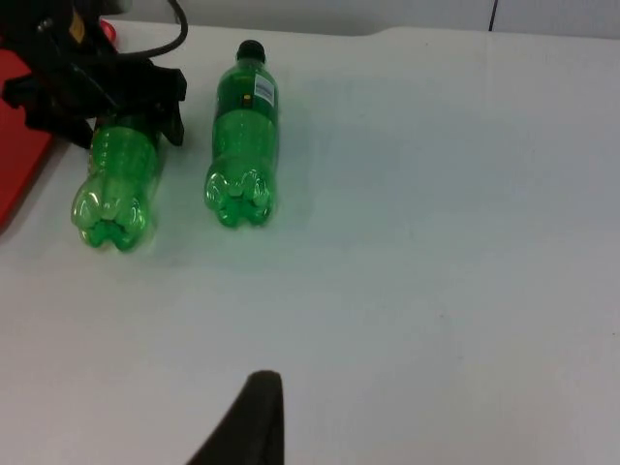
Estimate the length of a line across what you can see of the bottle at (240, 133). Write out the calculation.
Real size ≈ 5.8 cm
Endpoints: (213, 132), (277, 135)
Size in pixels = √((277 - 213)² + (135 - 132)²) = 64 px
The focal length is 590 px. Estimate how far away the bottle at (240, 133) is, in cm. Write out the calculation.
Distance from the camera = focal length · real size / size in pixels = 590 · 5.8 / 64 = 53.5 cm
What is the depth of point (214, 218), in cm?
52.9
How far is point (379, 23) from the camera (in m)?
0.737
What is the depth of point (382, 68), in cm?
67.4
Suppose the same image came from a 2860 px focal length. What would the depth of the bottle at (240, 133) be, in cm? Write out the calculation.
Distance from the camera = focal length · real size / size in pixels = 2860 · 5.8 / 64 = 259.2 cm
